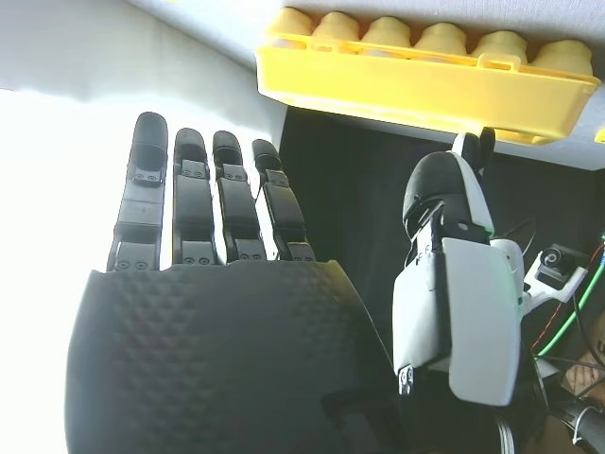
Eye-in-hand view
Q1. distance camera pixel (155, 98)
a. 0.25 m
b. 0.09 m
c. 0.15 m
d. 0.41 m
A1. d.

